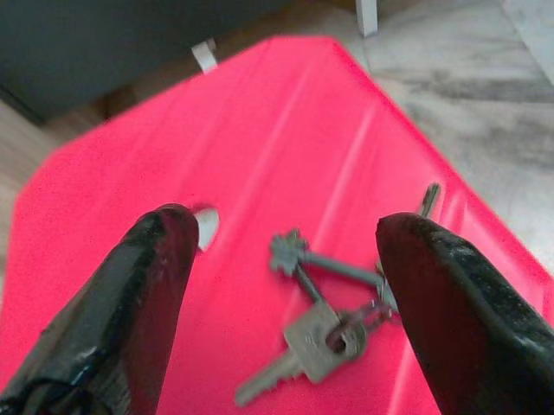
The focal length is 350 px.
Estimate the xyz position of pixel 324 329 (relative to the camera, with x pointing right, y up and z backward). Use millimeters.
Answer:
(19, -48, -130)

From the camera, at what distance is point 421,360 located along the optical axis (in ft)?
0.267

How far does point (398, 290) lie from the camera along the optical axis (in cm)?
9.4

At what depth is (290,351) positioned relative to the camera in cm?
13.1

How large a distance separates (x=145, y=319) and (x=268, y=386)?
8.4cm

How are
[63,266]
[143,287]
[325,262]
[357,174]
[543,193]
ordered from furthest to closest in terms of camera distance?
1. [543,193]
2. [63,266]
3. [357,174]
4. [325,262]
5. [143,287]

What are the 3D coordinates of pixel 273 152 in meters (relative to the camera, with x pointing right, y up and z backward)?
(0.000, 0.027, -0.198)

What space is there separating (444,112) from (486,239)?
1.968 feet

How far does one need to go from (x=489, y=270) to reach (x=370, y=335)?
7.5 cm

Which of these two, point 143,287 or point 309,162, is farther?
point 309,162

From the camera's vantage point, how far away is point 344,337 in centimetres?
12.5

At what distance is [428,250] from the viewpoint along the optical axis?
0.075 meters

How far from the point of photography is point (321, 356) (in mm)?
126

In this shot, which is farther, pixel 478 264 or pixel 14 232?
pixel 14 232

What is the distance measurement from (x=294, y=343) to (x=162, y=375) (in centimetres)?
6.9

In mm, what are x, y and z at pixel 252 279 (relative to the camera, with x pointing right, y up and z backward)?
(-10, -36, -160)

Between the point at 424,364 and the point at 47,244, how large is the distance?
0.750 feet

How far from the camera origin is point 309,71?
0.222 m

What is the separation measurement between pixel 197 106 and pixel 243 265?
0.126 m

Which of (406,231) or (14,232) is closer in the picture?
(406,231)

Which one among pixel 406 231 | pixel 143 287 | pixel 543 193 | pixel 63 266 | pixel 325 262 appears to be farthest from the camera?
pixel 543 193

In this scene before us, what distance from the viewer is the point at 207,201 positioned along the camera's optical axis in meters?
0.194

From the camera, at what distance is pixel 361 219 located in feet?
0.530
